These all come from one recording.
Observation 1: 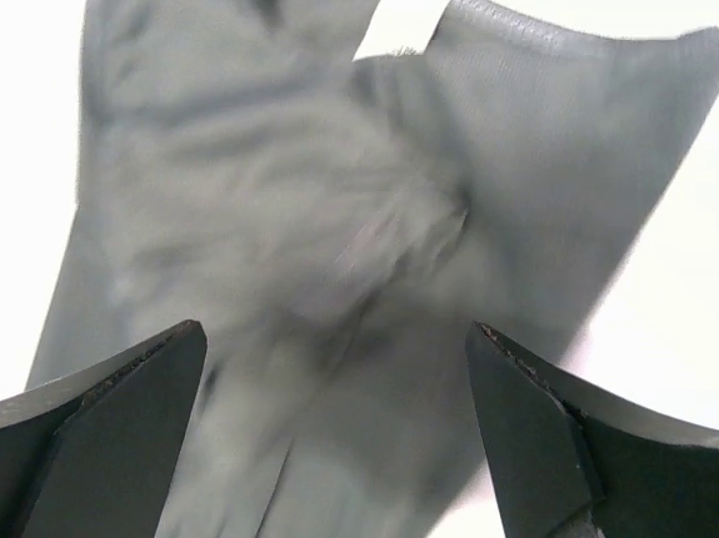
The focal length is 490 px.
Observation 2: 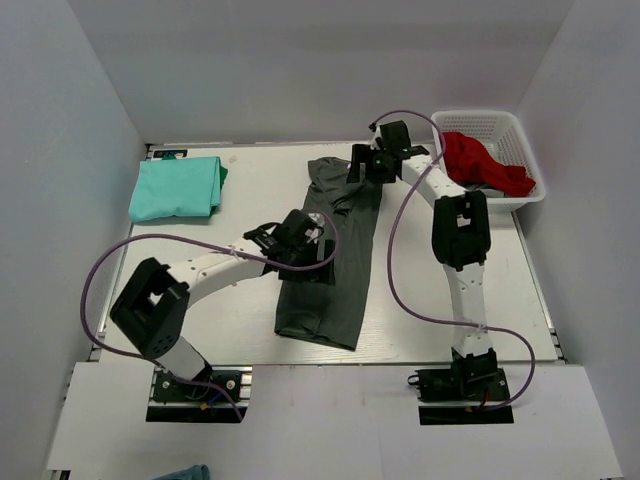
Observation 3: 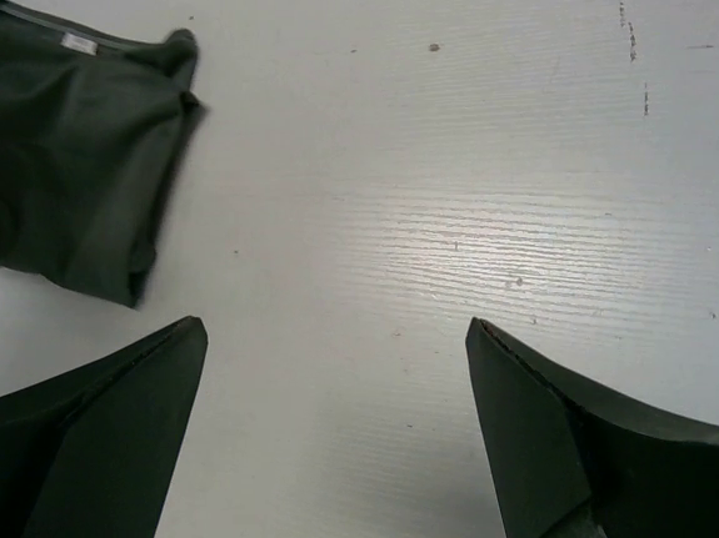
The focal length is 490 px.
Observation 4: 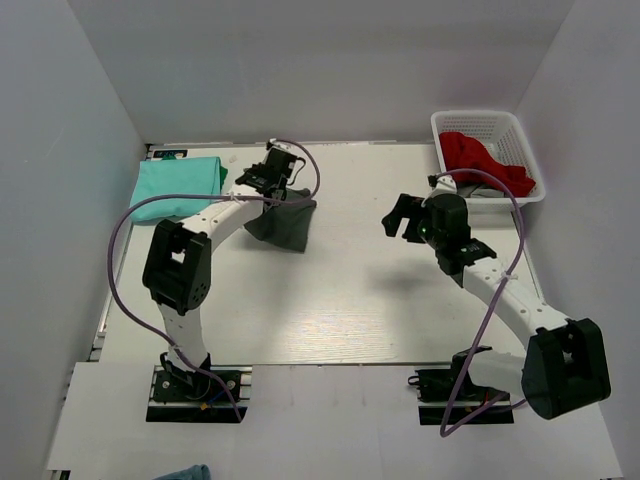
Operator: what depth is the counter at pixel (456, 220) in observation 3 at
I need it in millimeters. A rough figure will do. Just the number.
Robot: 287
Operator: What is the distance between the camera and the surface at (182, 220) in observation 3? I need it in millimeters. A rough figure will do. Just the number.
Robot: 363
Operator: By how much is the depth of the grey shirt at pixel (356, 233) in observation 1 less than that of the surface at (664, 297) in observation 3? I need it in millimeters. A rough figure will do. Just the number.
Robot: 47
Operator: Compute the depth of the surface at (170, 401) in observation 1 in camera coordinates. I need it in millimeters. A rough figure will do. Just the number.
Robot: 121
